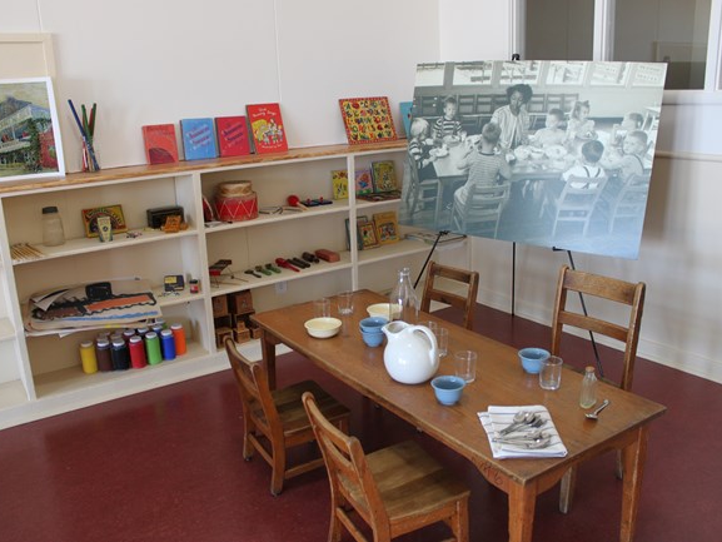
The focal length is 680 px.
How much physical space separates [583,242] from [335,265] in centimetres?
159

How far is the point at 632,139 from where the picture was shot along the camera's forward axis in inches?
130

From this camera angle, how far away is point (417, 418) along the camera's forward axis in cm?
209

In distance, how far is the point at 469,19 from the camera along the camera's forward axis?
471cm

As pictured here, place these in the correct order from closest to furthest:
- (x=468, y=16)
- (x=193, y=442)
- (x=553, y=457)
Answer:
(x=553, y=457), (x=193, y=442), (x=468, y=16)

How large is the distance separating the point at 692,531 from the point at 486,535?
2.46ft

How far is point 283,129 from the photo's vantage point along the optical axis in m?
4.30

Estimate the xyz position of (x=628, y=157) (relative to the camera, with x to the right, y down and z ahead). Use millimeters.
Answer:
(1290, -549, 3299)

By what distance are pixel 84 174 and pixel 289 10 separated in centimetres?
166

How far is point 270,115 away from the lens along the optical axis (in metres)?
4.24

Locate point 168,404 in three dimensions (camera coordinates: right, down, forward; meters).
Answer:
(-1.03, 0.72, 3.63)

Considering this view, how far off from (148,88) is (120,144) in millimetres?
357

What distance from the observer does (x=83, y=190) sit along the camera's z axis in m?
3.73

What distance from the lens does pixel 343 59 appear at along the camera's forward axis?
454cm

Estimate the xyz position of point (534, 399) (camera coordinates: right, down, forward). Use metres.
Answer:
(0.55, 0.41, 2.18)

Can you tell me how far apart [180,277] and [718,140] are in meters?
3.01

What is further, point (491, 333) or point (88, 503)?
point (491, 333)

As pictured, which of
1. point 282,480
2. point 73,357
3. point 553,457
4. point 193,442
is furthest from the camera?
point 73,357

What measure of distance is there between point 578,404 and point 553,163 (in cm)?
173

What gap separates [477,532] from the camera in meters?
2.52

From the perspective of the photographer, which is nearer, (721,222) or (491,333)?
(721,222)

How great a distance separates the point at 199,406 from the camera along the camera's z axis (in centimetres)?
360

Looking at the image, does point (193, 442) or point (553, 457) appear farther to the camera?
point (193, 442)
